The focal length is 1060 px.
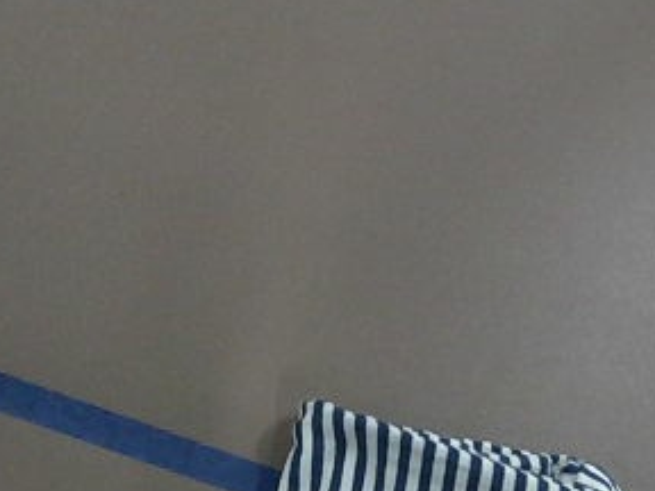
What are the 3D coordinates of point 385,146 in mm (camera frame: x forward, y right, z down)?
(339, 19, -31)

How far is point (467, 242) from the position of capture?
0.331 metres

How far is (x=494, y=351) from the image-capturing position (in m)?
0.319

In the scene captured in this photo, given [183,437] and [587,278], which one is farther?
[587,278]

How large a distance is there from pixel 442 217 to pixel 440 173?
15 millimetres

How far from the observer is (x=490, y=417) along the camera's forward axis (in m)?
0.310

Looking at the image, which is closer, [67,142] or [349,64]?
[67,142]

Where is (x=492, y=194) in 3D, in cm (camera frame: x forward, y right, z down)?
(33.9, 5.3, -1.6)

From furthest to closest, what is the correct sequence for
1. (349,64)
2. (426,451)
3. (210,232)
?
(349,64) > (210,232) > (426,451)

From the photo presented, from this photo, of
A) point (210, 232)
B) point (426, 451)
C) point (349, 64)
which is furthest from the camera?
point (349, 64)

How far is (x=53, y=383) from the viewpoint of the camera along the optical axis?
0.970 feet

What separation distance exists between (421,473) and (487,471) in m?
0.019

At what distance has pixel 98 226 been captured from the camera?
1.032 ft

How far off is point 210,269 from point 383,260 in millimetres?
52

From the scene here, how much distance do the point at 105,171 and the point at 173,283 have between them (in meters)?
0.040

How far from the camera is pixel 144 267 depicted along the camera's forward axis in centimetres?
31.2

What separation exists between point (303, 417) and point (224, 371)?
0.091 ft

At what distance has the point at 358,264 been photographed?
323mm

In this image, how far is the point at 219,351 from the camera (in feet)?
1.004

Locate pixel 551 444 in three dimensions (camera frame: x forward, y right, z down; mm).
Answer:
(310, 67, 60)

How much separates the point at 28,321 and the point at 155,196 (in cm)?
5.2

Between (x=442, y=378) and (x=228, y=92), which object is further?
(x=228, y=92)

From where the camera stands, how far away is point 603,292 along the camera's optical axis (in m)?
0.332
